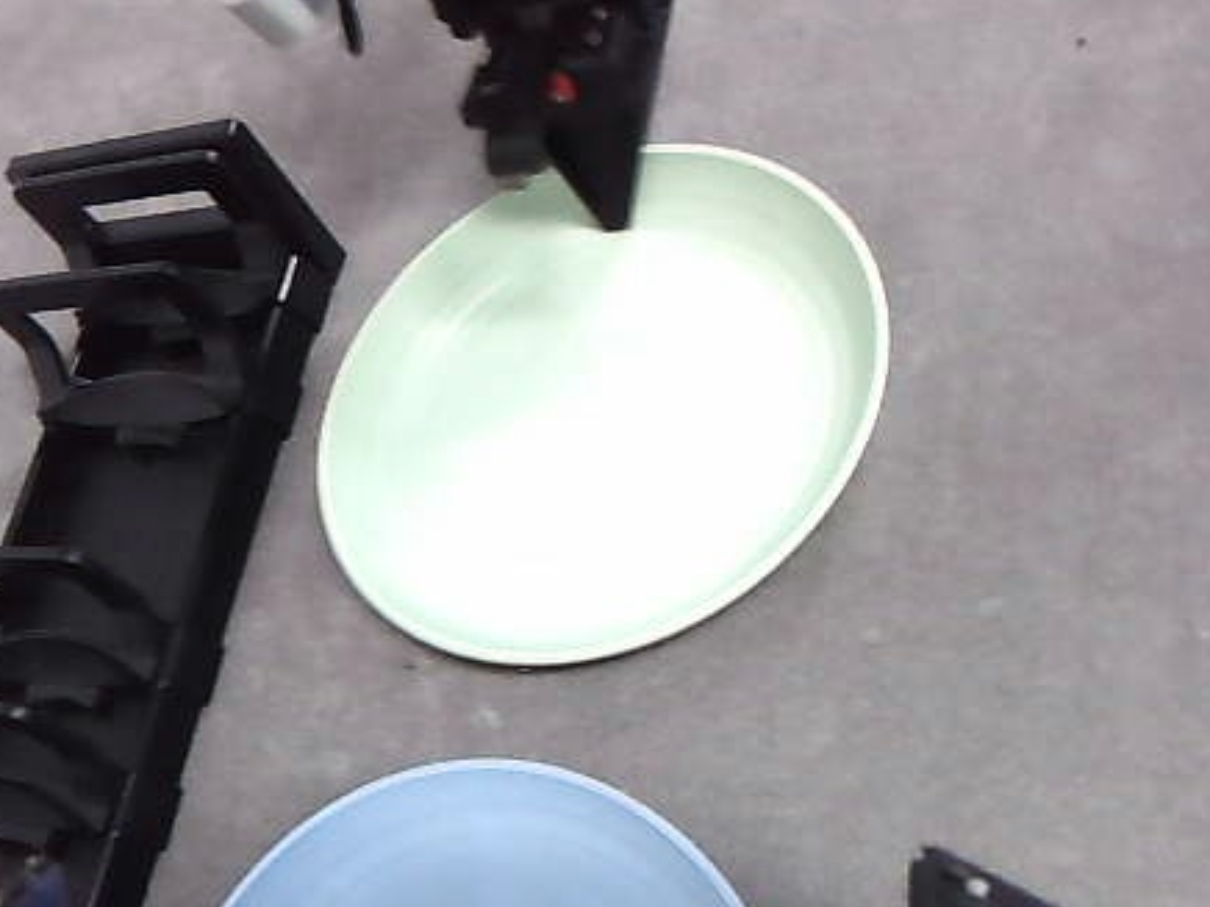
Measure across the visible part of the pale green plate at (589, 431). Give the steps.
True size ≈ 20.6 cm
Edge pixels: (323, 519), (883, 296)
Size in the image = √((883 − 323)² + (519 − 296)²) = 603 px
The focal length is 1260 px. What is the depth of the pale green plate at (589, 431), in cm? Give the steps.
Distance from the camera = focal length × true size / size in the image = 1260 × 20.6 / 603 = 43.0 cm
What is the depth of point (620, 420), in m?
0.439
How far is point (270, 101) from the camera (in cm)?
59.7
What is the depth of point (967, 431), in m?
0.385
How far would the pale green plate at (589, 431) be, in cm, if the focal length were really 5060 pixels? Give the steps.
Distance from the camera = focal length × true size / size in the image = 5060 × 20.6 / 603 = 172.9 cm
